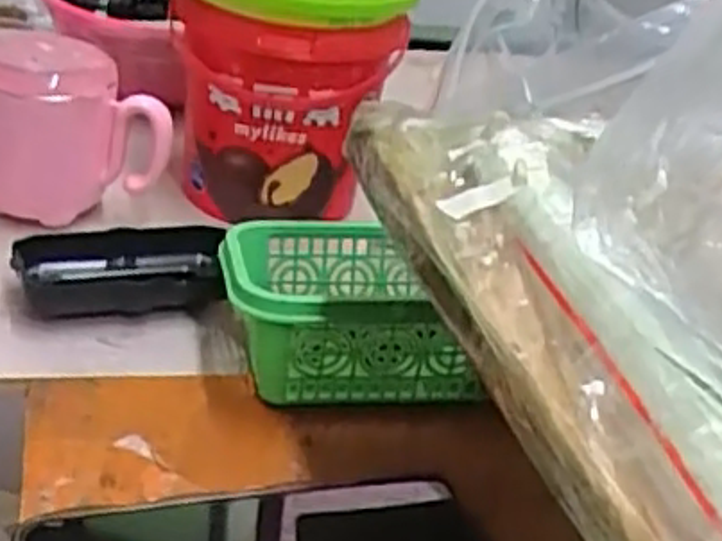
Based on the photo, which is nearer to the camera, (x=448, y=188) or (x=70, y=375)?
(x=448, y=188)

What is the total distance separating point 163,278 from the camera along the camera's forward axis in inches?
20.72

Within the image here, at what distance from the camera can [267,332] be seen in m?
0.420

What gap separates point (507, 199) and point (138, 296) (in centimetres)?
24.2

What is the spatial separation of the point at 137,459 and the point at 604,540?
0.786 ft

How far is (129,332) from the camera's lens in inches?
18.88

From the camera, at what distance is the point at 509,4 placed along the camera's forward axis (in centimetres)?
57.1

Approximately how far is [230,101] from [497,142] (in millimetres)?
234

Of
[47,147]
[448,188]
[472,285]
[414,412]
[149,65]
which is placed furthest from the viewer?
[149,65]

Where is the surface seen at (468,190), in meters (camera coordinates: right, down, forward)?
(0.035, -0.026, 0.329)

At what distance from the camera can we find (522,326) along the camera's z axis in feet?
0.906

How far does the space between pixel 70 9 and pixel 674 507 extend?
604mm

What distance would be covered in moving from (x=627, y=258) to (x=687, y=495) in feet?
0.233

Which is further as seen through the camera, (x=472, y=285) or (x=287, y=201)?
(x=287, y=201)

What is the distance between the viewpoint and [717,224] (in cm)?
31.0

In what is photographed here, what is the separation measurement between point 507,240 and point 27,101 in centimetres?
31.2

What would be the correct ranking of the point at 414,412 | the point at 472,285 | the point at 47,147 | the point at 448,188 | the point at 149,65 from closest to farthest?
the point at 472,285 < the point at 448,188 < the point at 414,412 < the point at 47,147 < the point at 149,65

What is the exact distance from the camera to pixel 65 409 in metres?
0.423

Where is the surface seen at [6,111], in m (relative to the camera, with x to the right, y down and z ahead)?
(-0.186, -0.083, 0.517)

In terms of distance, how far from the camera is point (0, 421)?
1.387m

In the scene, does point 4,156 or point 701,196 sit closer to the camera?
point 701,196

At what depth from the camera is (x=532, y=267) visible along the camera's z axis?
29.2 cm

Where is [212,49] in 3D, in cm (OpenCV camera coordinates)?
(-8.3, -12.4, 55.8)
